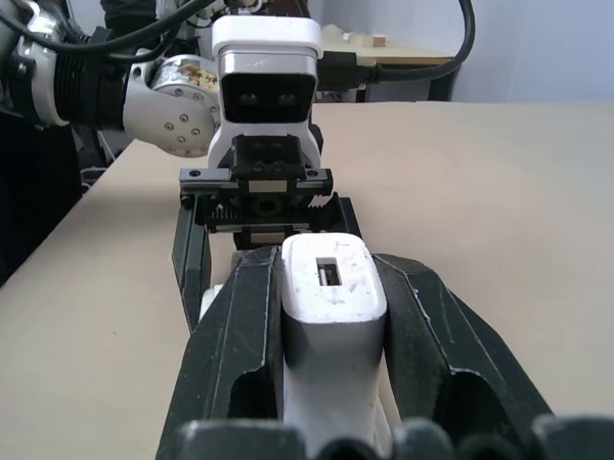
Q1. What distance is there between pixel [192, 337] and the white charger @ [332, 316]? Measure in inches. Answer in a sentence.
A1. Between pixel [192, 337] and the white charger @ [332, 316], the distance is 1.1 inches.

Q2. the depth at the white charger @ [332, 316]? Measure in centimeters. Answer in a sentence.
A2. Along the camera's viewing axis, the white charger @ [332, 316] is 7.9 centimeters out.

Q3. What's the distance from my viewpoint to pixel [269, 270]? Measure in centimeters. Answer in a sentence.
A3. The camera is separated from pixel [269, 270] by 8.0 centimeters.

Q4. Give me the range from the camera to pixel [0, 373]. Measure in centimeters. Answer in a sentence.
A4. The distance between the lens and pixel [0, 373] is 16.6 centimeters.

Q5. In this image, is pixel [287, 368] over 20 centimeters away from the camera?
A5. No.

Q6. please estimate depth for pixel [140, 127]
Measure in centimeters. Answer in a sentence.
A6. Measured from the camera, pixel [140, 127] is 26.2 centimeters away.

